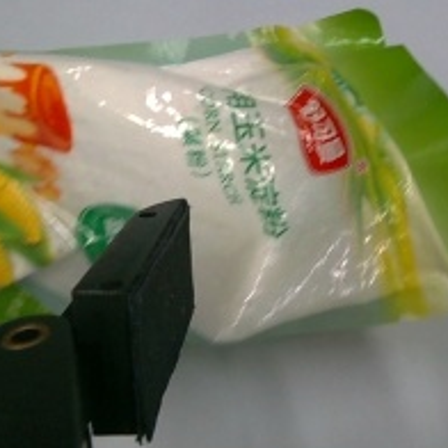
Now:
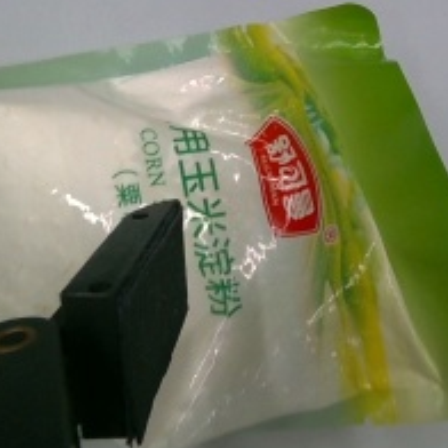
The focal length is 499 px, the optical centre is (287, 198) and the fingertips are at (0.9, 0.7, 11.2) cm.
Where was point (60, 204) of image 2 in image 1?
[138, 139]
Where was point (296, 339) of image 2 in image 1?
[336, 251]
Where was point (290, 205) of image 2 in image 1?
[323, 151]
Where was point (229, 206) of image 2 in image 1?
[273, 152]
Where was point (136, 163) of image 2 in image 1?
[197, 113]
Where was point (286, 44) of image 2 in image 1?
[306, 41]
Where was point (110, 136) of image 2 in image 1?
[176, 92]
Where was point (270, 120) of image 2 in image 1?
[302, 88]
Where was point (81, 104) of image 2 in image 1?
[148, 71]
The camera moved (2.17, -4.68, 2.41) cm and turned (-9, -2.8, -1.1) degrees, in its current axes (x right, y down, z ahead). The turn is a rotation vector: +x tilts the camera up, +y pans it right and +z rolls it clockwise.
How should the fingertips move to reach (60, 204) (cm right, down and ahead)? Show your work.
Same point in image 1: (138, 139)
Lens distortion: small
With the camera's turn undone = (138, 139) rotated by (9, 2.8, 1.1) degrees = (162, 56)
Parallax in y = 56 - 204 = -148 px
Pixels from centre = 56 - 198 = -142 px
Depth = (focal length · move down - pixels from centre · move ahead) / parallax = (499 · (-4.68) - (-142) · 2.41) / (-148) = (-2335.32 - (-342.22)) / (-148) = -1993.1 / (-148) = 13.5 cm
Right of the camera = (x - centre x) · depth / focal length = (60 - 287) · 13.5 / 499 = -6.1 cm
Down from the camera = (y - centre y) · depth / focal length = (204 - 198) · 13.5 / 499 = 0.2 cm
From the fingertips = (right, down, depth) - fingertips = (-6.1, 0.2, 13.5) - (0.9, 0.7, 11.2) = (-7.0, -0.5, 2.3) cm
Between the fingers? no
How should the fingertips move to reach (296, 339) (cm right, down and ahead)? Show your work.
Same point in image 1: (336, 251)
Lens distortion: small
With the camera's turn undone = (336, 251) rotated by (9, 2.8, 1.1) degrees = (360, 174)
Parallax in y = 174 - 339 = -165 px
Pixels from centre = 174 - 198 = -24 px
Depth = (focal length · move down - pixels from centre · move ahead) / parallax = (499 · (-4.68) - (-24) · 2.41) / (-165) = (-2335.32 - (-57.84)) / (-165) = -2277.48 / (-165) = 13.8 cm
Right of the camera = (x - centre x) · depth / focal length = (296 - 287) · 13.8 / 499 = 0.2 cm
Down from the camera = (y - centre y) · depth / focal length = (339 - 198) · 13.8 / 499 = 3.9 cm
From the fingertips = (right, down, depth) - fingertips = (0.2, 3.9, 13.8) - (0.9, 0.7, 11.2) = (-0.7, 3.2, 2.6) cm
Between the fingers? no
